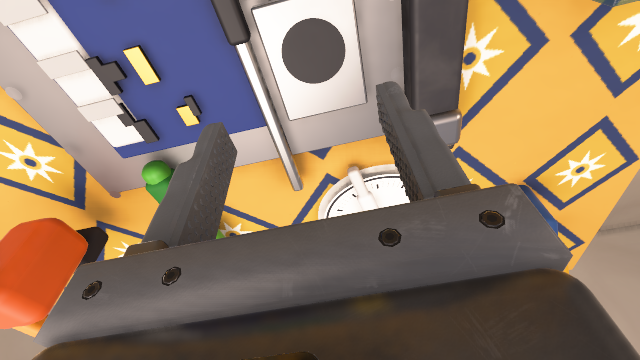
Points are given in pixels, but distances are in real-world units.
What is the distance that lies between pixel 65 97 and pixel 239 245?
0.42 meters

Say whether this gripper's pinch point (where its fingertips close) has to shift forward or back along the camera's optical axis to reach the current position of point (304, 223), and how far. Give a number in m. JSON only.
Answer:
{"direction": "back", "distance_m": 0.080}

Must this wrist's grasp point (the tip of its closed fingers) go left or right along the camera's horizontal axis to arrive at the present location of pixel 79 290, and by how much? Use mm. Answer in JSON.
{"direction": "left", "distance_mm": 49}

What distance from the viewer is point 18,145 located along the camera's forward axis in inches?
16.48

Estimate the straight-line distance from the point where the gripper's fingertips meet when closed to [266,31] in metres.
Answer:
0.20

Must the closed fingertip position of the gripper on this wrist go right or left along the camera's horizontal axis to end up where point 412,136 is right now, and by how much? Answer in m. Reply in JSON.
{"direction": "right", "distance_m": 0.042}

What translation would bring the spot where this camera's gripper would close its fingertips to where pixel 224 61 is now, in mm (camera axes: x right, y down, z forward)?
(-96, -100, 178)

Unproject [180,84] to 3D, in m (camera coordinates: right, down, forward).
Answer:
(-0.161, -0.110, 0.345)

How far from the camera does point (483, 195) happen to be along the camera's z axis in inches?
2.58

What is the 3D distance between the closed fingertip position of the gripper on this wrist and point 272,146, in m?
0.28

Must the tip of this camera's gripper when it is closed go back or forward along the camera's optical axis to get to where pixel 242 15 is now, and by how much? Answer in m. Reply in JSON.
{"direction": "forward", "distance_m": 0.144}

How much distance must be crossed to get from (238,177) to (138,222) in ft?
0.72

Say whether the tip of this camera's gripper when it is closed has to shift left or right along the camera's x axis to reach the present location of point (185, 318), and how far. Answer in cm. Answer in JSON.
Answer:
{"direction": "left", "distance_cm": 1.8}

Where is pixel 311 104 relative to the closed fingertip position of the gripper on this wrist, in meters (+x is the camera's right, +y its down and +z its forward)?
(-0.001, -0.060, 0.208)

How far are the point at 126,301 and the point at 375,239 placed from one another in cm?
5.7

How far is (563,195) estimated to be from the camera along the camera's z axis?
0.55m

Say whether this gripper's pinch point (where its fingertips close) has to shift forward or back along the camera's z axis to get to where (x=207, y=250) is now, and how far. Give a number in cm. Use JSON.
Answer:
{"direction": "back", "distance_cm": 7.9}

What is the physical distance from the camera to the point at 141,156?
1.378 feet

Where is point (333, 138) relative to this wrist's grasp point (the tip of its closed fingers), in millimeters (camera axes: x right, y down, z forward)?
(28, -28, 265)

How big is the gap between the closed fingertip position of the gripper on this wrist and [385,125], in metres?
0.04
